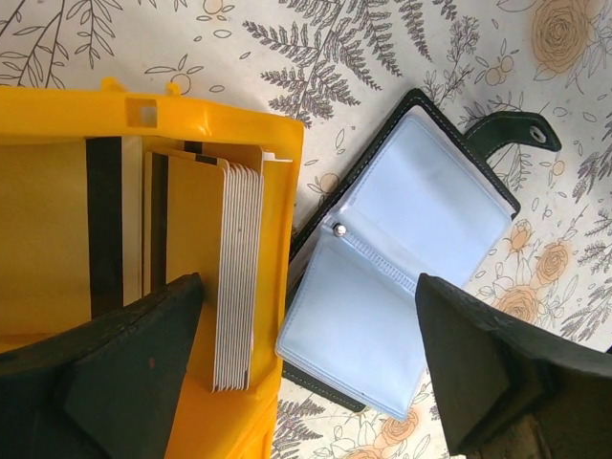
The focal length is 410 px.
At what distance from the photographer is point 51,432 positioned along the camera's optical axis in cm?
6.5

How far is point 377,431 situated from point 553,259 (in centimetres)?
16.2

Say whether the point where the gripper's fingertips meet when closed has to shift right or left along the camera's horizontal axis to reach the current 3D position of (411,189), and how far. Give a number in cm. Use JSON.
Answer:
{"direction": "right", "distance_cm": 5.1}

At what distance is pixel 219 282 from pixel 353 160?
0.096 metres

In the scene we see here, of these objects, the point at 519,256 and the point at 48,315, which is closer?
the point at 48,315

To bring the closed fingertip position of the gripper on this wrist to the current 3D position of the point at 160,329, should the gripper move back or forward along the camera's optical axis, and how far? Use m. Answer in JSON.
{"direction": "back", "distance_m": 0.042}

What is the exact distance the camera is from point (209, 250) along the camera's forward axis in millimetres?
145

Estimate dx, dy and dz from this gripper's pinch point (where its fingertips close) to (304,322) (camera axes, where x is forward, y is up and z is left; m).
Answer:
(0.030, -0.020, 0.003)

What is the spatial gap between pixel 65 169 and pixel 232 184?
0.245ft

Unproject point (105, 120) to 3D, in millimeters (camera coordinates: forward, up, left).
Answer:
(96, 25, 46)

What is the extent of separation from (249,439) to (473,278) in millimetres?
163

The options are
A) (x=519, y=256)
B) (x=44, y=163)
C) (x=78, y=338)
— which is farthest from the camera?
(x=519, y=256)

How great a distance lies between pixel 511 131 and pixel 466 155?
0.025 metres

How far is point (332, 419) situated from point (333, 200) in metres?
0.136

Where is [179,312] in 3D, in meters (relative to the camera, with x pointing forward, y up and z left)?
(0.122, -0.024, 0.037)

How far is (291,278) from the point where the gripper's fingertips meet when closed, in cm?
5.5

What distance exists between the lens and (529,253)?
0.846 feet

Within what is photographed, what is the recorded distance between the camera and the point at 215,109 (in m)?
0.107

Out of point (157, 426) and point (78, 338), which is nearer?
point (78, 338)

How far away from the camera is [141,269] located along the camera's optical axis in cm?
18.0

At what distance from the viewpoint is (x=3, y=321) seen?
170 millimetres

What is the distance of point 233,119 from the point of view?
0.115m

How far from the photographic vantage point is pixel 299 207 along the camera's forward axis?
0.659 ft

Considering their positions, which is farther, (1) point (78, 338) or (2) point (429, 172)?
(2) point (429, 172)

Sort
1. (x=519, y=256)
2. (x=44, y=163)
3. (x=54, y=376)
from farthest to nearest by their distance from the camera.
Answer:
(x=519, y=256) → (x=44, y=163) → (x=54, y=376)

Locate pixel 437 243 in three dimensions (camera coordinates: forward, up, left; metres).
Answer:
(0.221, -0.008, -0.072)

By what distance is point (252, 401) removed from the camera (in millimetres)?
159
